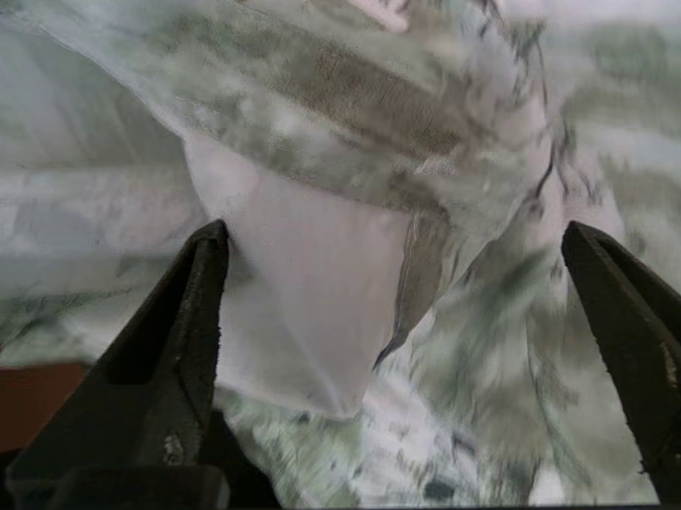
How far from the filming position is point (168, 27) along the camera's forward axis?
13.0cm

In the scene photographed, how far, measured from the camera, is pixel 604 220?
0.526 feet

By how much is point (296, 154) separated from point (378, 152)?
2.2 cm

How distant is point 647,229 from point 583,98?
1.92 inches

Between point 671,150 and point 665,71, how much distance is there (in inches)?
0.97

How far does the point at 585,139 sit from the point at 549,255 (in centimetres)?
4.3

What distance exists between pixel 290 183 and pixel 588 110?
0.345ft

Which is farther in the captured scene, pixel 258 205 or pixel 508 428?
pixel 508 428

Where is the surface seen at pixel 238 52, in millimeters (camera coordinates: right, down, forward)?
(-27, -54, 127)

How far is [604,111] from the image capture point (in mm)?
153

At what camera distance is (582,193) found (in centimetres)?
16.2

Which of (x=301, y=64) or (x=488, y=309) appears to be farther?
(x=488, y=309)

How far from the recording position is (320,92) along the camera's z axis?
0.416ft

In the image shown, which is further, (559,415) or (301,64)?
(559,415)

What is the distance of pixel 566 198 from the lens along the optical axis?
161 mm

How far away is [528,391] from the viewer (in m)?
0.167

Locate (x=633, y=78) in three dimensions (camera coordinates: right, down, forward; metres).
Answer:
(0.092, -0.055, 0.143)

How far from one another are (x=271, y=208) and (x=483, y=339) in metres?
0.092

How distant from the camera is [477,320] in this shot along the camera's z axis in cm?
17.0

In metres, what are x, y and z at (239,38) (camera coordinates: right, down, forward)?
(-0.027, -0.058, 0.127)

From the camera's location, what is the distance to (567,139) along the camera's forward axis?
0.161 metres
